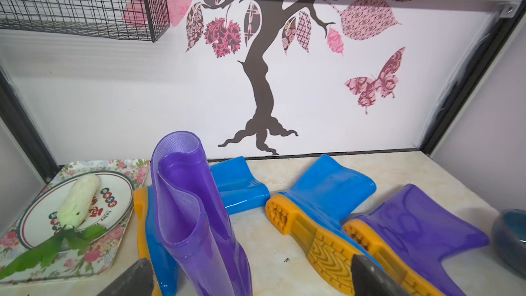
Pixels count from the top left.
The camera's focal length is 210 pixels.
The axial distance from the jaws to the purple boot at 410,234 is 9.0 inches.
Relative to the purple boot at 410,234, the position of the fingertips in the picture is lower.
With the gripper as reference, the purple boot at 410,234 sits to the right.
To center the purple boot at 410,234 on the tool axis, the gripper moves 12.4 inches right and 8.7 inches down.
